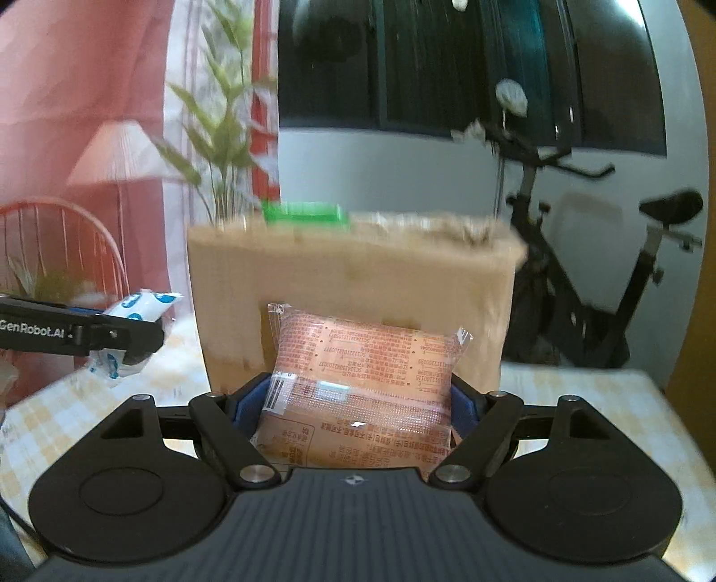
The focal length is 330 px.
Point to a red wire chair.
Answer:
[67,233]

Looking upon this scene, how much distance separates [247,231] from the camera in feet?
0.86

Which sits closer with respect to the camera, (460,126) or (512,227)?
(512,227)

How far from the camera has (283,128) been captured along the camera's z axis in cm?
113.4

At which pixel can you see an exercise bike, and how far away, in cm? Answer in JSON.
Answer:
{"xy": [561, 289], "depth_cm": 104.3}

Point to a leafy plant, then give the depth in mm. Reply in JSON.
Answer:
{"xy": [224, 134], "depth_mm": 705}

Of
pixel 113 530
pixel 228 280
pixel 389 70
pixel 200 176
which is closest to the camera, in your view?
pixel 113 530

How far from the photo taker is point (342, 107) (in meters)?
1.34

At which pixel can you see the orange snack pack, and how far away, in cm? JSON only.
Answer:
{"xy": [363, 399], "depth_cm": 11.7}

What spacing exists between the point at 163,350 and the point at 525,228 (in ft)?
4.16

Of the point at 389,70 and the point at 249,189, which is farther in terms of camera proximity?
the point at 389,70

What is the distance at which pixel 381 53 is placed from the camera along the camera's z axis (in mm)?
1272

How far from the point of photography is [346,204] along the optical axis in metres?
1.30

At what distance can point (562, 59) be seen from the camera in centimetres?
112.4

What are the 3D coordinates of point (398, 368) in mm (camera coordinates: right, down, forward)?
(17, 28, 125)

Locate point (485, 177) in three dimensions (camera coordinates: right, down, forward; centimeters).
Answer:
(66.6, -60.1, 153.0)

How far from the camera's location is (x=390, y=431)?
0.361ft

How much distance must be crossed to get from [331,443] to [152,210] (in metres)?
0.67

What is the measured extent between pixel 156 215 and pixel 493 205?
1.54 m

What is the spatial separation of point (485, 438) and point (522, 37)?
2.24 metres

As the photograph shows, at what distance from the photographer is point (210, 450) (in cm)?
6.5
